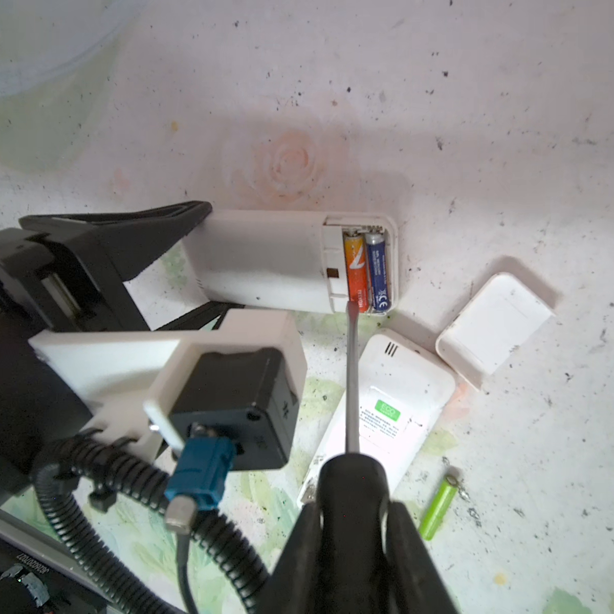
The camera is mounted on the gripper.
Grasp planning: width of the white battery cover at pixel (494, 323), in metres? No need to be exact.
0.03 m.
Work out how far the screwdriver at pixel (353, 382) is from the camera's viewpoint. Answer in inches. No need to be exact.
5 in.
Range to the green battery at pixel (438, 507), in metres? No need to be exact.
0.21 m.
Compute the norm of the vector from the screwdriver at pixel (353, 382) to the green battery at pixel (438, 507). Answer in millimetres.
129 mm.
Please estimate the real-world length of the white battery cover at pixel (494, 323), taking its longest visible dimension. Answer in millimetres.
56 mm.
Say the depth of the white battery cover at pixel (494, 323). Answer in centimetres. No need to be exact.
19 cm.
